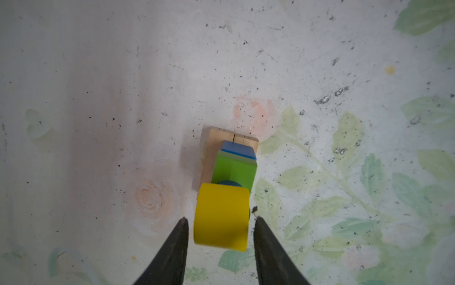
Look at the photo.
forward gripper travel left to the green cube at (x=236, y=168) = 3.1 cm.
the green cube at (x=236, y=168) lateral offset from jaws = 1.1 cm right.
